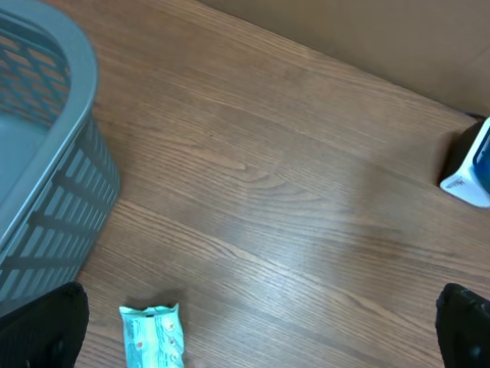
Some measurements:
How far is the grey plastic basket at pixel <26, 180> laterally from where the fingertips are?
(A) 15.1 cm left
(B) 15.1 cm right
(A)
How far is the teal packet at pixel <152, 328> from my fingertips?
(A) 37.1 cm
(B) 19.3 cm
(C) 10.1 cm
(A)
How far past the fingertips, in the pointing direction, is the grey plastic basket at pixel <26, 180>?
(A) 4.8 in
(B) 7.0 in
(A)
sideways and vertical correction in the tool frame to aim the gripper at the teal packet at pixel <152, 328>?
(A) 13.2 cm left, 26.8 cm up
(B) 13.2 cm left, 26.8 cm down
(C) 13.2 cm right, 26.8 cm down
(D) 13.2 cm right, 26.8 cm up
(B)
